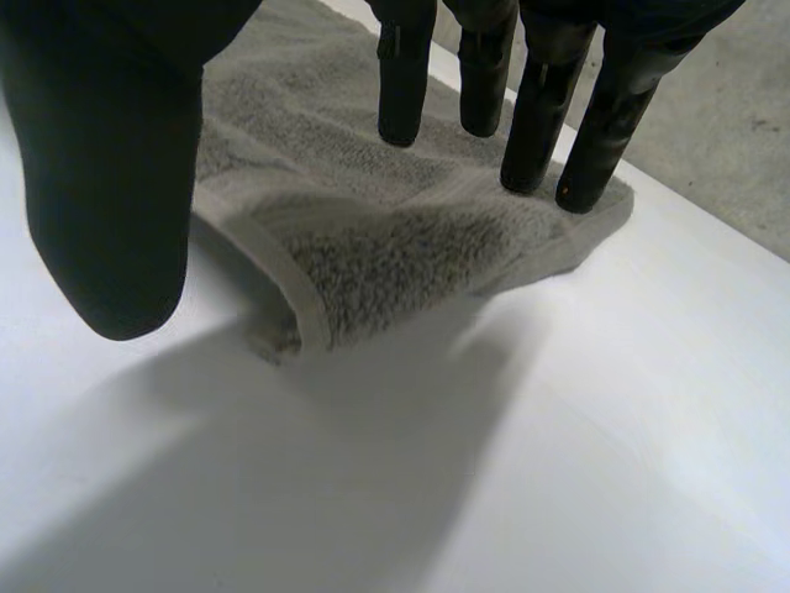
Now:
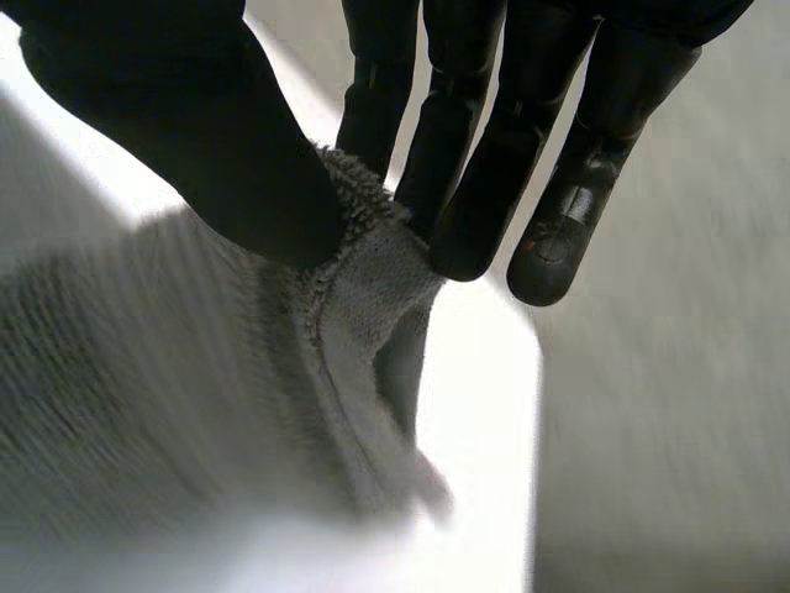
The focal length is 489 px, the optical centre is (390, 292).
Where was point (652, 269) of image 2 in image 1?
out of view
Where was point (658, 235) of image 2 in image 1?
out of view
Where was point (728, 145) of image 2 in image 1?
out of view
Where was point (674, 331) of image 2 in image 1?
out of view
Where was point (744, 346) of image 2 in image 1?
out of view
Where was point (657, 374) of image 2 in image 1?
out of view
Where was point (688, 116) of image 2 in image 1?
out of view
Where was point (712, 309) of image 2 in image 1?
out of view
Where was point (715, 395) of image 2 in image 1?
out of view
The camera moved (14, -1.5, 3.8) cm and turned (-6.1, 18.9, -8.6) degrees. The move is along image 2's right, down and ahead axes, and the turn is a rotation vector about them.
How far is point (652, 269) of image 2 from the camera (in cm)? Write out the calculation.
In image 1: out of view, so can't triangulate
Estimated depth ≈ 61.4 cm
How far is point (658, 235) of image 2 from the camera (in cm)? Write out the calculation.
In image 1: out of view, so can't triangulate
Estimated depth ≈ 59.6 cm
